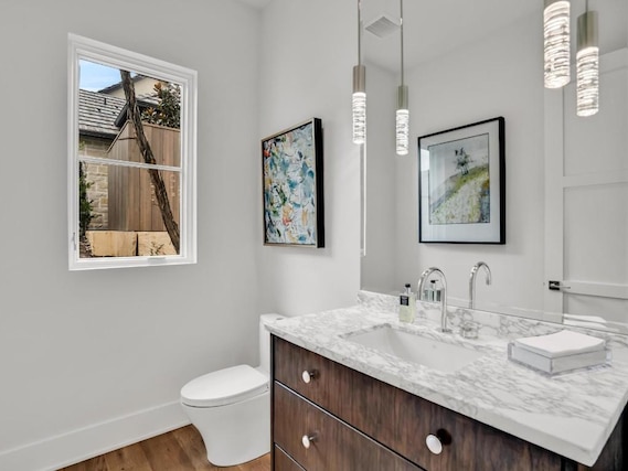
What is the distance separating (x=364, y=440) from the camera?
108 centimetres

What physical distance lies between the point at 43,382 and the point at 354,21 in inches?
96.3

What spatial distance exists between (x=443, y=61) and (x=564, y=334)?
43.9 inches

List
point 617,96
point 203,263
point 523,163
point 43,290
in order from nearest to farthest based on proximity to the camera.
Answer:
point 617,96, point 523,163, point 43,290, point 203,263

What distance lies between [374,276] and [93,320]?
61.3 inches

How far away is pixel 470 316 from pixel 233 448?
1396 millimetres

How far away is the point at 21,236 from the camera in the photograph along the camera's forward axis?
72.7 inches

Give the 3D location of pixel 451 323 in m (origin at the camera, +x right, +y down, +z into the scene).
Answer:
(0.54, 0.35, 1.46)

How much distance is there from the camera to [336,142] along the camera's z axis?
2.01m

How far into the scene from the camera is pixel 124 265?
218 centimetres

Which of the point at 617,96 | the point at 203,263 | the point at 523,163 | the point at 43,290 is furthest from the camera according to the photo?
the point at 203,263

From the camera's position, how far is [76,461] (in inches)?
78.2

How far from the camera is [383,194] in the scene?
1.76m

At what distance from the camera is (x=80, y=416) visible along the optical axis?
79.3 inches

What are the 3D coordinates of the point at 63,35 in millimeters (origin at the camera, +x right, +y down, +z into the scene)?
(-1314, -1048, 1953)

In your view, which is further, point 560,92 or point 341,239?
point 341,239

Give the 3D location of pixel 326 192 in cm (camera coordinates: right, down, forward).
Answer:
(7, -24, 209)

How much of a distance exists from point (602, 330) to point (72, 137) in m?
2.45

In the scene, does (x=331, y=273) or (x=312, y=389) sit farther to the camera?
(x=331, y=273)

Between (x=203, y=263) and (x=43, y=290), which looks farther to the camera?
(x=203, y=263)

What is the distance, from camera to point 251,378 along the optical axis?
2.05 meters

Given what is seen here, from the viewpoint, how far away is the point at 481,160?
1.39 meters

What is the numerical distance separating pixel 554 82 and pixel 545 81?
39 millimetres
